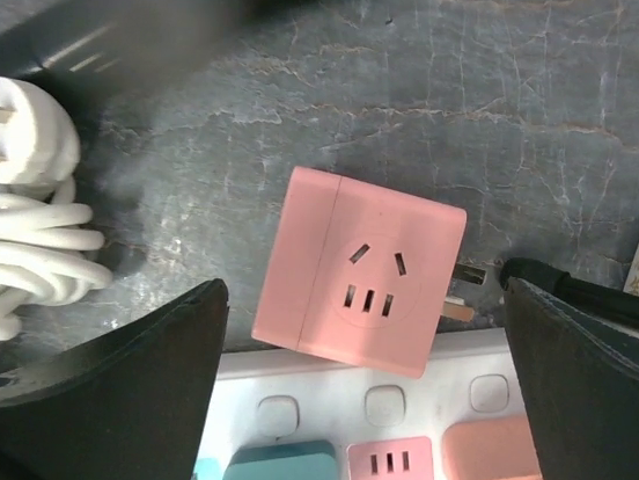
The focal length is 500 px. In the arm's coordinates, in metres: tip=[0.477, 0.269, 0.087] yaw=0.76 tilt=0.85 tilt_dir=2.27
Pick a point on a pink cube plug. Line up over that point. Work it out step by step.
Pink cube plug: pixel (361, 273)
Where the gripper would land: (363, 284)
Offset right in the picture ≈ 0.000 m
Offset up in the picture ≈ 0.004 m
Picture right, in the arm's axes = (cos(yaw), sin(yaw)) = (cos(0.76), sin(0.76)) = (0.725, 0.689)
Picture up, in the arm's axes = (-sin(yaw), cos(yaw)) = (-0.689, 0.725)
Move = offset right × picture right + offset up × picture up = 0.000 × (0.725, 0.689) + 0.004 × (-0.689, 0.725) = (-0.003, 0.003) m
New position = tip + move = (0.477, 0.269) + (-0.003, 0.003) = (0.474, 0.272) m
Length of the move = √((-0.003)² + 0.003²) = 0.004 m
Lined up before moving (within 0.02 m)? 0.004 < 0.02, so yes
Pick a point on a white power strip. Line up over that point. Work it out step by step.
White power strip: pixel (379, 399)
Where the gripper would land: (363, 284)
Offset right in the picture ≈ 0.008 m
Offset up in the picture ≈ -0.049 m
Picture right, in the arm's axes = (cos(yaw), sin(yaw)) = (cos(0.76), sin(0.76)) = (0.725, 0.689)
Picture up, in the arm's axes = (-sin(yaw), cos(yaw)) = (-0.689, 0.725)
Move = offset right × picture right + offset up × picture up = 0.008 × (0.725, 0.689) + (-0.049) × (-0.689, 0.725) = (0.040, -0.030) m
New position = tip + move = (0.477, 0.269) + (0.040, -0.030) = (0.517, 0.239) m
Length of the move = √(0.040² + (-0.030)²) = 0.050 m
Lined up before moving (within 0.02 m)? 0.050 ≥ 0.02, so no
